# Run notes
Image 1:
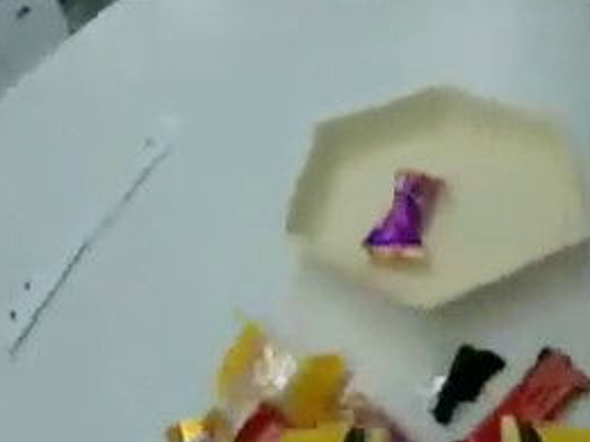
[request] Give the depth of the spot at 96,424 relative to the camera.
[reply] Roughly 294 mm
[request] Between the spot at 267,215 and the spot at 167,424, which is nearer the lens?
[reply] The spot at 167,424
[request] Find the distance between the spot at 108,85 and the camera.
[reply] Roughly 663 mm
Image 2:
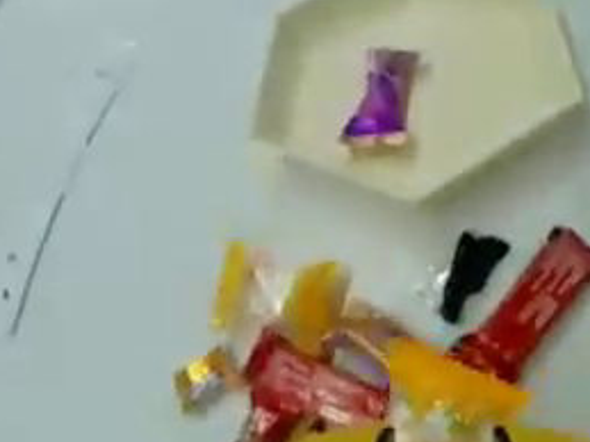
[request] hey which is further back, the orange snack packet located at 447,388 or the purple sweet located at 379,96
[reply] The purple sweet
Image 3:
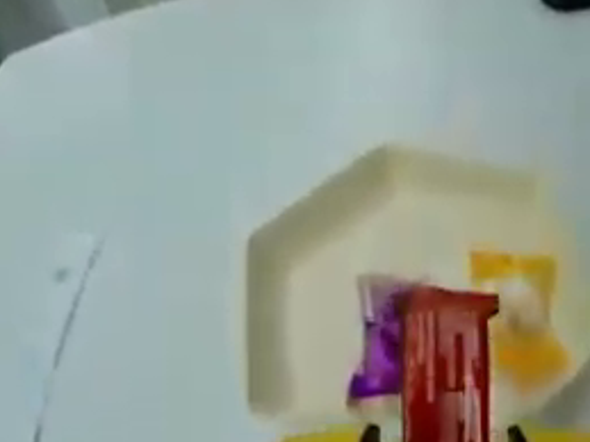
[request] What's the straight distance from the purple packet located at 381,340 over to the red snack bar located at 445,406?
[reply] Roughly 125 mm
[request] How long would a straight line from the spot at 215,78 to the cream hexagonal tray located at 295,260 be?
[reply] Roughly 276 mm
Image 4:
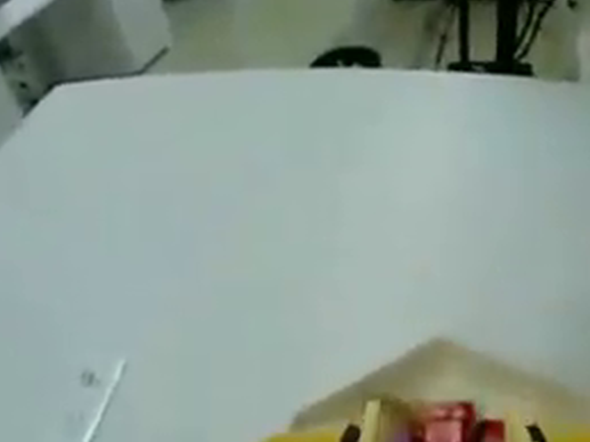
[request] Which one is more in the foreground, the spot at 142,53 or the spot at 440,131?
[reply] The spot at 440,131
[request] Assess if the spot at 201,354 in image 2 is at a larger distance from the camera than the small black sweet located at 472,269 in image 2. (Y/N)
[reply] Y
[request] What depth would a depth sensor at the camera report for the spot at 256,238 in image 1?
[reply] Roughly 368 mm
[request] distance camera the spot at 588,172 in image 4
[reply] Roughly 397 mm
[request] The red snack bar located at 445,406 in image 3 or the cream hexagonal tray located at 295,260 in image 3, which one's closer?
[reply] The red snack bar
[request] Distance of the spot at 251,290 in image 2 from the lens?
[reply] Roughly 266 mm
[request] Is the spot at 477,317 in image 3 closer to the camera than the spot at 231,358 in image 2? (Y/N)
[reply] Y
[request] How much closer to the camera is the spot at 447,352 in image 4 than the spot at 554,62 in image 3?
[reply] 76 mm
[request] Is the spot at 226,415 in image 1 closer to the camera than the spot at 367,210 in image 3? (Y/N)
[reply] Y
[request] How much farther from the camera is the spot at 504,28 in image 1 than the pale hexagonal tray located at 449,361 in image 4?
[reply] 209 mm
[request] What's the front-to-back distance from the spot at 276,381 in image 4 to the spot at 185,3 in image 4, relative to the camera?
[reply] Roughly 3333 mm
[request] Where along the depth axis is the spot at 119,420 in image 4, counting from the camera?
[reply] Roughly 362 mm
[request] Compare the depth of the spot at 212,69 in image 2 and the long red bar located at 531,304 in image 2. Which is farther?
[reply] The spot at 212,69 in image 2
